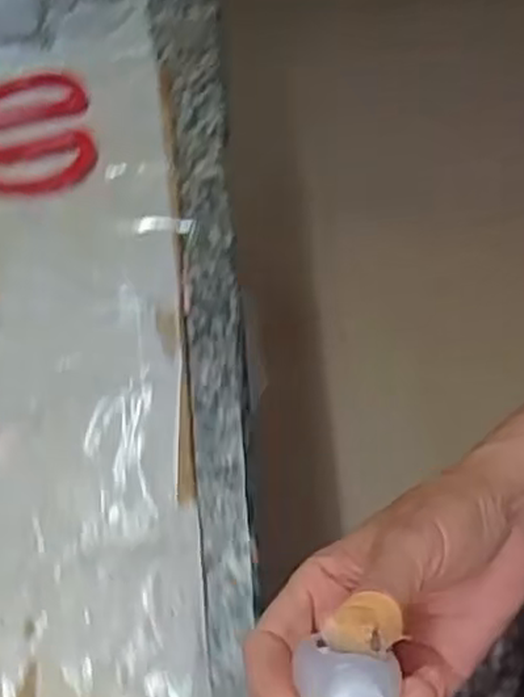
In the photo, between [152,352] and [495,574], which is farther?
[152,352]

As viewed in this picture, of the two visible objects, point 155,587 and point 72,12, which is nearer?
point 155,587

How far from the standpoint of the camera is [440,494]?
30.4 centimetres

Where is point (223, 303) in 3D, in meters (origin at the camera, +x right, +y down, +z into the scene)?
(-0.020, -0.023, 0.461)

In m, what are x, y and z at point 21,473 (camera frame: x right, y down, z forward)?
(-0.115, 0.061, 0.397)

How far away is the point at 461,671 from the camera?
296mm

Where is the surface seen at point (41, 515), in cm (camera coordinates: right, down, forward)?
(-10.3, 7.8, 38.4)

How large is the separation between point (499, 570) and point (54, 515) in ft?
0.67

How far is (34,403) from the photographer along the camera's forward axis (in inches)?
16.66

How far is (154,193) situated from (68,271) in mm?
71

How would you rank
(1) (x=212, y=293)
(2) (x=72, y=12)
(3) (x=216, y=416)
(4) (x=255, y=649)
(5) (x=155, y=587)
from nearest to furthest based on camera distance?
(4) (x=255, y=649), (5) (x=155, y=587), (3) (x=216, y=416), (1) (x=212, y=293), (2) (x=72, y=12)

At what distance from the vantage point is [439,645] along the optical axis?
300 millimetres

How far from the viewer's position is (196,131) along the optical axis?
54.0 cm

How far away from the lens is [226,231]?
48.6 centimetres

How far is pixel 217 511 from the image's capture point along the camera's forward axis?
1.267 ft

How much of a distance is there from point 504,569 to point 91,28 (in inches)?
18.72

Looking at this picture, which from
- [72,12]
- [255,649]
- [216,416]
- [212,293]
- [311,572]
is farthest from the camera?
[72,12]

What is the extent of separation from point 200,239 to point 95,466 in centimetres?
15.3

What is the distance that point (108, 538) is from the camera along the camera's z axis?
0.38 meters

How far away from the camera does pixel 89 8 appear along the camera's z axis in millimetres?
630

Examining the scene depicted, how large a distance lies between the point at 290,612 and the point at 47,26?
476mm

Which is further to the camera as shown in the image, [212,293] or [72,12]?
[72,12]
